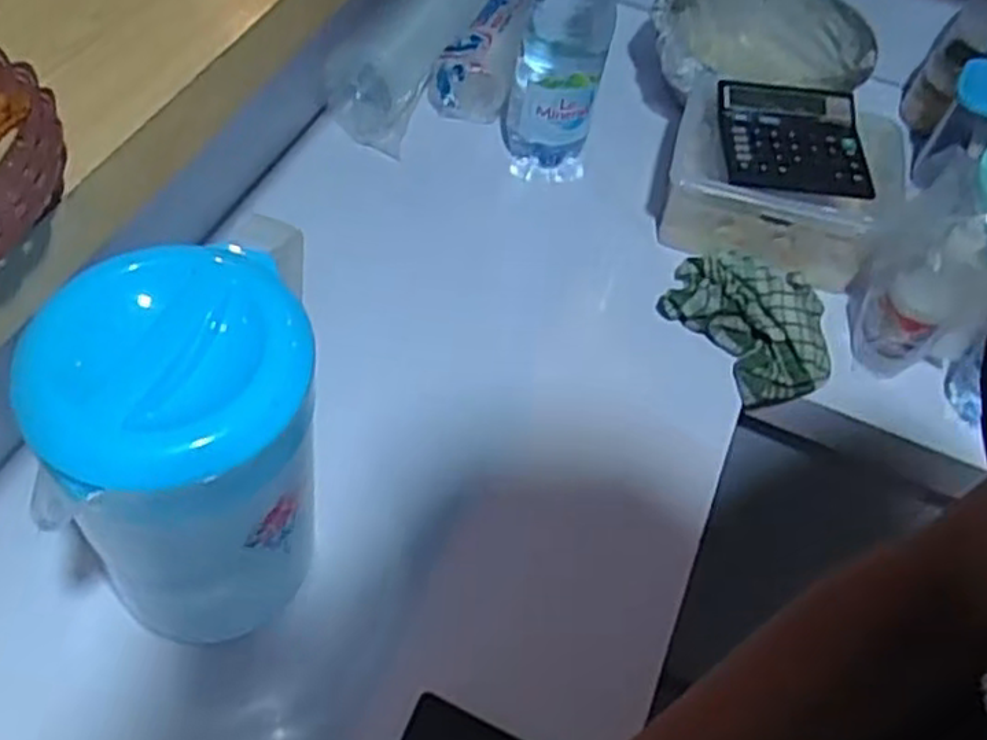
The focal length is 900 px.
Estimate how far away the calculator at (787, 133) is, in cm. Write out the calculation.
Edge pixels: (718, 132), (863, 147)
Real size ≈ 13.3 cm
Size in the image = √((863 − 718)² + (147 − 132)²) = 146 px
Distance = focal length × real size / size in the image = 900 × 13.3 / 146 = 82.0 cm
